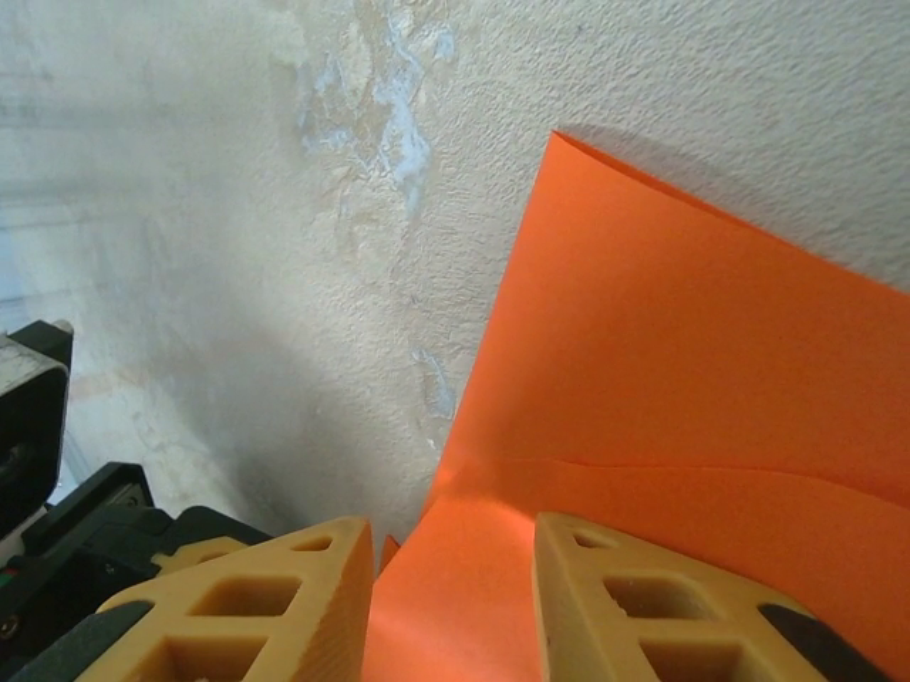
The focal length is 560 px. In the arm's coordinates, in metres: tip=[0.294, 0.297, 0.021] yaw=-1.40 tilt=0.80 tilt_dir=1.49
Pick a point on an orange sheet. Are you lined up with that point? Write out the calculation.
Orange sheet: at (687, 384)
Spot straight below the gripper: (488, 519)
Offset right in the picture ≈ 0.032 m
Offset up in the picture ≈ 0.034 m
Picture right, in the arm's axes = (cos(yaw), sin(yaw)) = (cos(-1.40), sin(-1.40)) = (0.170, -0.985)
Picture up, in the arm's axes = (-sin(yaw), cos(yaw)) = (0.985, 0.170)
Move = offset right · picture right + offset up · picture up = 0.032 · (0.170, -0.985) + 0.034 · (0.985, 0.170) = (0.039, -0.026) m
Target = tip + move = (0.294, 0.297) + (0.039, -0.026) = (0.333, 0.271) m
Length of the move = √(0.039² + (-0.026)²) = 0.047 m
Lined up (within 0.02 m)? 0.047 ≥ 0.02, so no
